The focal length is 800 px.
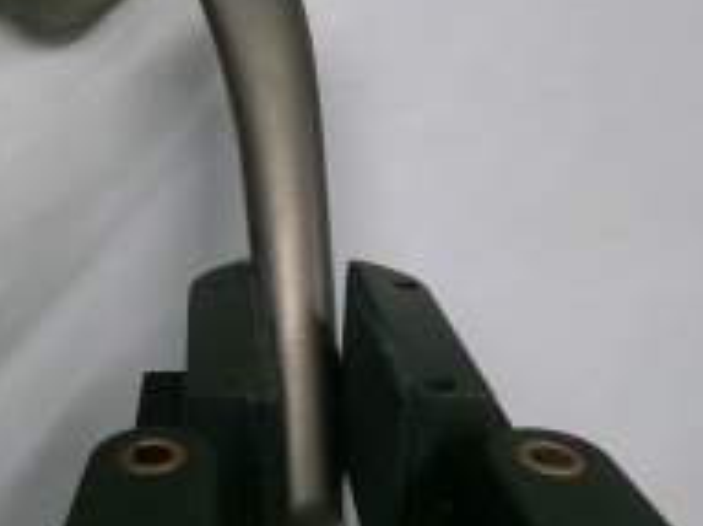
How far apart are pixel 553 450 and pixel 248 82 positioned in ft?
0.227

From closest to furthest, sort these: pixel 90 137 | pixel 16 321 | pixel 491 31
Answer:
pixel 16 321 → pixel 90 137 → pixel 491 31

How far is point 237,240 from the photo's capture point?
14.8 cm

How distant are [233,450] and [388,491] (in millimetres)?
16

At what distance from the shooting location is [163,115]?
159 millimetres

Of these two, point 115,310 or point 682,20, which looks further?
point 682,20

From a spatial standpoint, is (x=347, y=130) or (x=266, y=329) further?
(x=347, y=130)

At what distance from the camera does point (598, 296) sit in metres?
0.154

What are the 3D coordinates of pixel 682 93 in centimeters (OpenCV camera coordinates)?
(6.9, -3.6, 18.3)

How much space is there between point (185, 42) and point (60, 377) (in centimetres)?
7.9

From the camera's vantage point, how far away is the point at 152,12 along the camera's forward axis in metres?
0.173

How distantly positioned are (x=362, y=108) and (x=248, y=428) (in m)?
0.104

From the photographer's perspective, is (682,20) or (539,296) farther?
(682,20)

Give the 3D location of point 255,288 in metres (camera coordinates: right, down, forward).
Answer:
(-0.012, 0.003, 0.095)

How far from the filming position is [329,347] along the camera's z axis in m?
0.095

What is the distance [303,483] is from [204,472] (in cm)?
2.0

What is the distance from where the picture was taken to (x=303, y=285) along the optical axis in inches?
3.77

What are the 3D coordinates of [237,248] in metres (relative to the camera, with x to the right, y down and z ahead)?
(-0.022, -0.003, 0.147)

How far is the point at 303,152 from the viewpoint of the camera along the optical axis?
108 millimetres

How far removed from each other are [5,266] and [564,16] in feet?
0.440

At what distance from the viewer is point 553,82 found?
0.588 ft

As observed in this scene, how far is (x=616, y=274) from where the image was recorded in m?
0.157

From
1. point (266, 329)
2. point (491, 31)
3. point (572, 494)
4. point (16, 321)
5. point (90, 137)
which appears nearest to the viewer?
point (572, 494)
